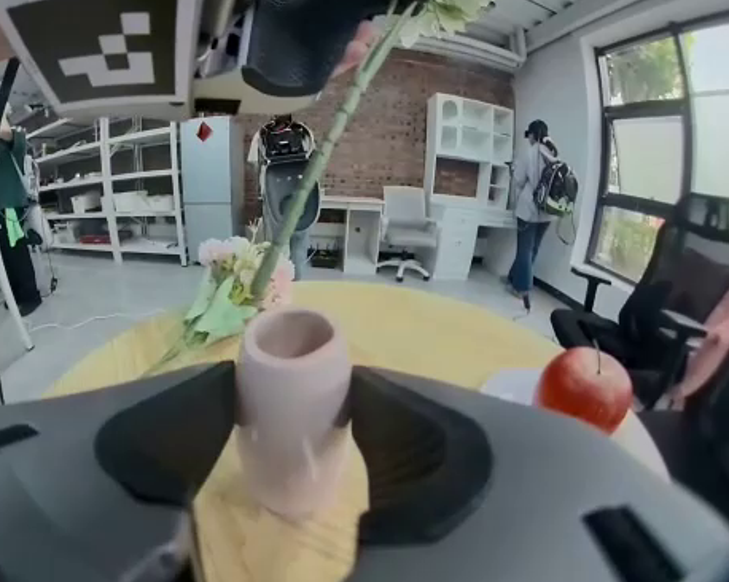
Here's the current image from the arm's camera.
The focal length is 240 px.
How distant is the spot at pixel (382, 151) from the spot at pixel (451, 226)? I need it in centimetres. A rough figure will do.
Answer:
Approx. 110 cm.
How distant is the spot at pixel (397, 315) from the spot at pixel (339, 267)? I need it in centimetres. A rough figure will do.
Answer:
Approx. 212 cm.
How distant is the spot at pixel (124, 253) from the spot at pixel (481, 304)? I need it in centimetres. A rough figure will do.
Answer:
Approx. 397 cm.
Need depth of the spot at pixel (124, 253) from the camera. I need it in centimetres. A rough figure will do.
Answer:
Approx. 204 cm.
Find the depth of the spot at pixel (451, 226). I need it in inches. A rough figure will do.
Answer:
Approx. 88 in.
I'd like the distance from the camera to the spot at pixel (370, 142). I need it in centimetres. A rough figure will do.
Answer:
Approx. 235 cm.
